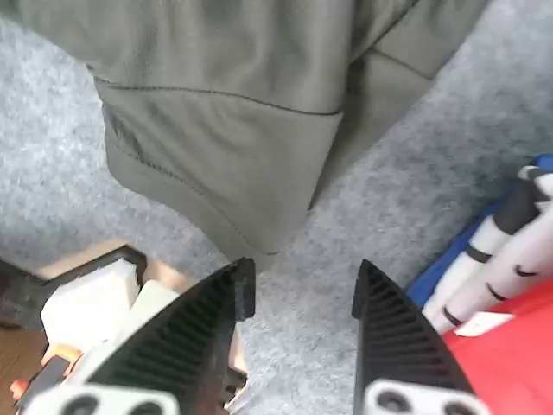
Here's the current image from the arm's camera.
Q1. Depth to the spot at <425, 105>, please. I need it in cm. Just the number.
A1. 17.6

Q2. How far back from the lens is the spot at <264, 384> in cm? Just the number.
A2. 26.5

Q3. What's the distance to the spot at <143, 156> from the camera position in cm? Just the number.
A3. 19.3

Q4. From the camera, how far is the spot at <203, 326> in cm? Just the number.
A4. 9.9

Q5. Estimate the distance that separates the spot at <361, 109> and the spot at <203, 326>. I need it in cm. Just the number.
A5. 12.3

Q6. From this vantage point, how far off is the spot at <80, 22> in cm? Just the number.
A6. 16.6

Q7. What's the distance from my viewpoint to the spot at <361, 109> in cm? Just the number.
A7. 17.8

